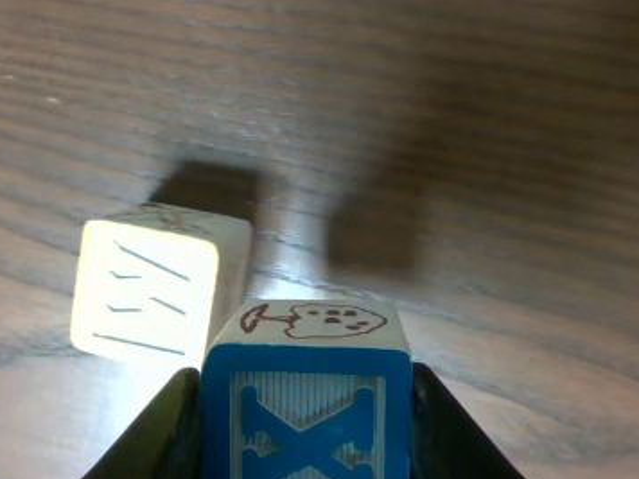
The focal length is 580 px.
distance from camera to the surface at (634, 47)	13 cm
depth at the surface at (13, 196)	15 cm
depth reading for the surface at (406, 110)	14 cm
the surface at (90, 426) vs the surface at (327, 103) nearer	The surface at (327, 103)
